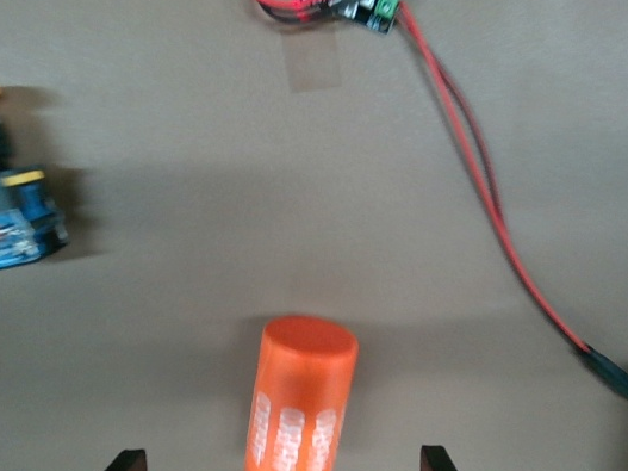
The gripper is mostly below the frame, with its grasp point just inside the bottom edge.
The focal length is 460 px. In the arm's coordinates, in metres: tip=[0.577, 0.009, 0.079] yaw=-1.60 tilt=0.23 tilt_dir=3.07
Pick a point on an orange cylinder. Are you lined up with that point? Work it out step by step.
Orange cylinder: at (308, 354)
Where the gripper would land: (293, 389)
Offset right in the picture ~ 0.007 m
Offset up in the picture ~ 0.016 m
Picture right, in the arm's axes = (cos(yaw), sin(yaw)) = (cos(-1.60), sin(-1.60)) = (-0.029, -1.000)
Picture up, in the arm's axes = (-sin(yaw), cos(yaw)) = (1.000, -0.029)
Move = offset right * picture right + offset up * picture up = 0.007 * (-0.029, -1.000) + 0.016 * (1.000, -0.029) = (0.016, -0.007) m
New position = tip + move = (0.577, 0.009) + (0.016, -0.007) = (0.593, 0.002) m
Distance to move = sqrt(0.016**2 + (-0.007)**2) = 0.017 m
Lined up (within 0.02 m)? 0.017 < 0.02, so yes
